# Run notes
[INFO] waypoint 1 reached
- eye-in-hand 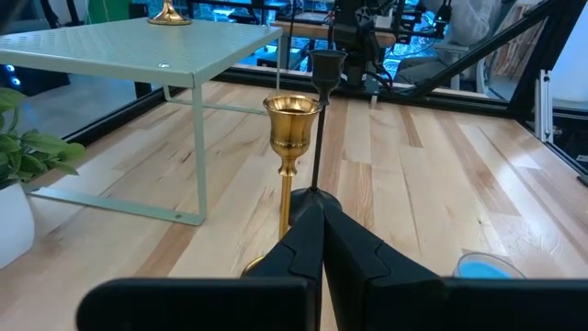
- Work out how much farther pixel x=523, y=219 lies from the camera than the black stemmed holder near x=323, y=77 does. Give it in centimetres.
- 9.8 cm
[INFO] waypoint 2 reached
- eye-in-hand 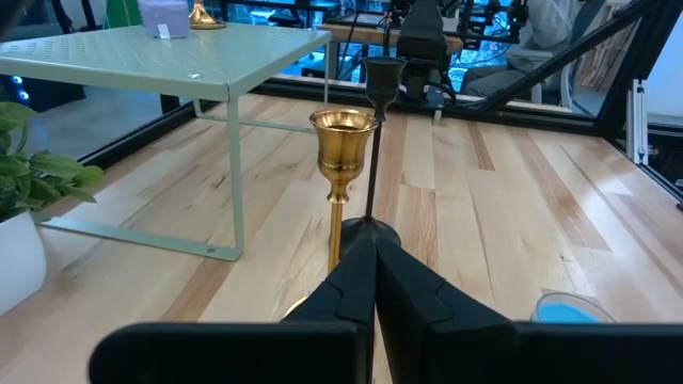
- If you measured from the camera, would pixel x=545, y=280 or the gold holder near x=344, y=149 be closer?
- The gold holder near x=344, y=149
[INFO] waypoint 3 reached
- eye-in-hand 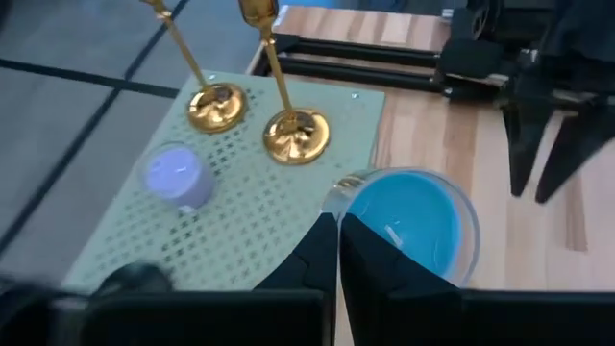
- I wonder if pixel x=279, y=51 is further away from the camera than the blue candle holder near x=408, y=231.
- Yes
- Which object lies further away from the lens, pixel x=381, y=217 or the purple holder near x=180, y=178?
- The purple holder near x=180, y=178
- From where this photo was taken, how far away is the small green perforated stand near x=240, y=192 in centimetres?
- 29.3 cm
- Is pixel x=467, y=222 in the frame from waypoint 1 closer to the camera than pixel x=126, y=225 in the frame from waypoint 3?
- No
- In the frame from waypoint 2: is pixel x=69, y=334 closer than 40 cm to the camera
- Yes
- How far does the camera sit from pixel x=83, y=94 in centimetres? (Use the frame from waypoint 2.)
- 355.4 cm
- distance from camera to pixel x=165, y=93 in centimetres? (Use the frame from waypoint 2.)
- 24.0 cm
